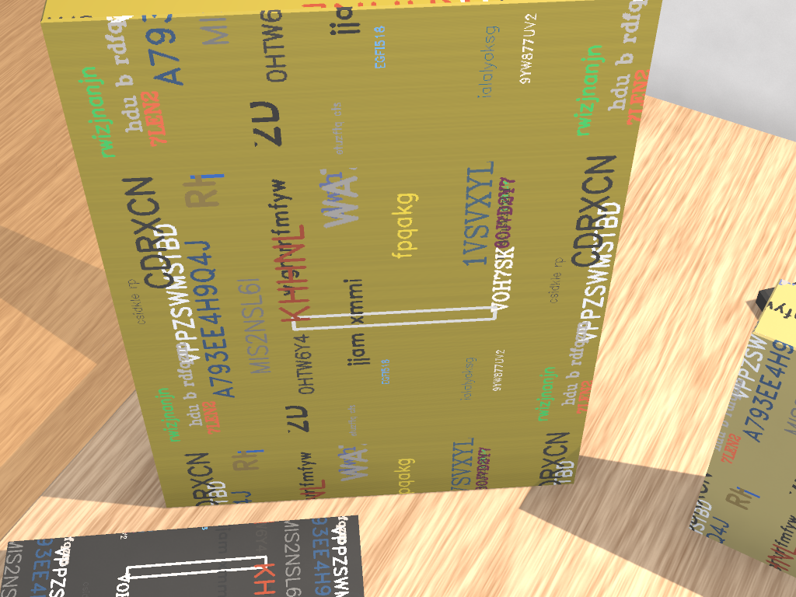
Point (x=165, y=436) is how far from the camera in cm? 57.1cm.
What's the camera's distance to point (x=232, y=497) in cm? 61.2cm.
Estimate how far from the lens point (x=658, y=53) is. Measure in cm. 82.1cm.
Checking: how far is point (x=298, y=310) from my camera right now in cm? 51.2cm.
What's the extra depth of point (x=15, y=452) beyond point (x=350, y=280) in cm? 115.9cm.
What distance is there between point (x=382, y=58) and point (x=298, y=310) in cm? 13.4cm.
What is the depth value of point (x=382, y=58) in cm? 42.0cm.
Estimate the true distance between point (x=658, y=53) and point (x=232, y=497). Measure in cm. 43.1cm.
